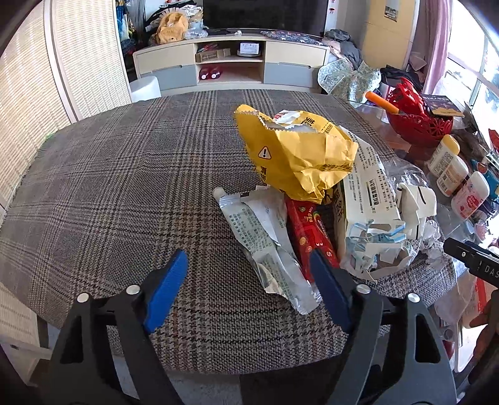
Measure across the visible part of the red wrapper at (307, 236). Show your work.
True span ≈ 3.2 cm
Endpoints: (291, 242), (325, 230)
Span in pixels = √((325 − 291)² + (242 − 230)²) = 36 px
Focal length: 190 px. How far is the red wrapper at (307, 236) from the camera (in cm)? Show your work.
Depth = focal length × true span / span in pixels = 190 × 3.2 / 36 = 16.9 cm
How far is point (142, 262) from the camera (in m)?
0.172
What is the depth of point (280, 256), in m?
0.148
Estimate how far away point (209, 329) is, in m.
0.139
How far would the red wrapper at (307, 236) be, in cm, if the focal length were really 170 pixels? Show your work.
Depth = focal length × true span / span in pixels = 170 × 3.2 / 36 = 15.1 cm
